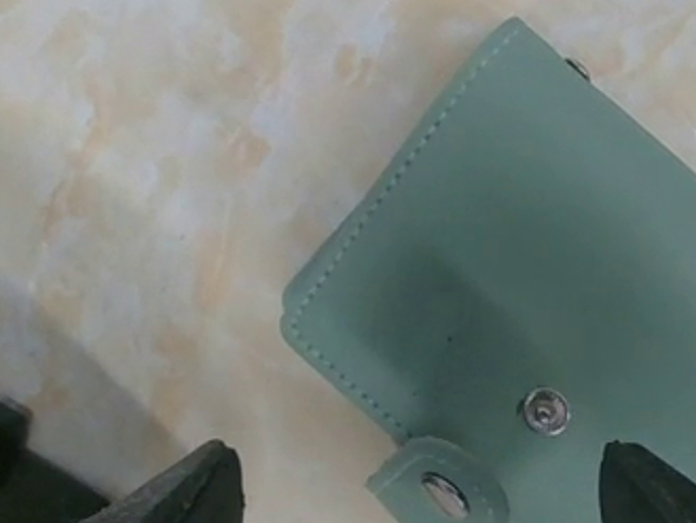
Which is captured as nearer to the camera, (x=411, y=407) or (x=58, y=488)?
(x=411, y=407)

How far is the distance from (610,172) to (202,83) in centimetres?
9.2

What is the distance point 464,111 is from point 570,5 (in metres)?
0.032

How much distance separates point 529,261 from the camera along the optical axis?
16.3 centimetres

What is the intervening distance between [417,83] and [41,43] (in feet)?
0.290

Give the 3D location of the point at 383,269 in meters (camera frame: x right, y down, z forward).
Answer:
(0.007, 0.002, 0.175)

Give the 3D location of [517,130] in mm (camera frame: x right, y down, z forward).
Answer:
(31, -23, 164)

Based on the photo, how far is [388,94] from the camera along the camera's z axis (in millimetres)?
189

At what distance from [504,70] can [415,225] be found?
0.032 metres

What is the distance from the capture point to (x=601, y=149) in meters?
0.159

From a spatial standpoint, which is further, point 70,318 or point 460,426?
point 70,318

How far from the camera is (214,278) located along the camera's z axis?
20.6 cm

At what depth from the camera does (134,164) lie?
211mm

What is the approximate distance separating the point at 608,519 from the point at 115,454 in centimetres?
12.5

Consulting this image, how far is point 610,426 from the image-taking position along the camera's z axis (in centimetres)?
15.8

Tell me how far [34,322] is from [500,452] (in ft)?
0.384

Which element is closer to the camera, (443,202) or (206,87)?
(443,202)

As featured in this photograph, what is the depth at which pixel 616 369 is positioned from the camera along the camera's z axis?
0.157 metres

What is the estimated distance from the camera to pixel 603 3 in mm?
174

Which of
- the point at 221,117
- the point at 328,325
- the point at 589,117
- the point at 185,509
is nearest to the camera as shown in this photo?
the point at 185,509

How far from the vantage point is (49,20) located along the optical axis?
0.216 meters

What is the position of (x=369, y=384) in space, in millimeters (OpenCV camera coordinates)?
(5, 24, 180)

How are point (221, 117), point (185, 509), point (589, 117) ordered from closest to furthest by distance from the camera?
point (185, 509), point (589, 117), point (221, 117)
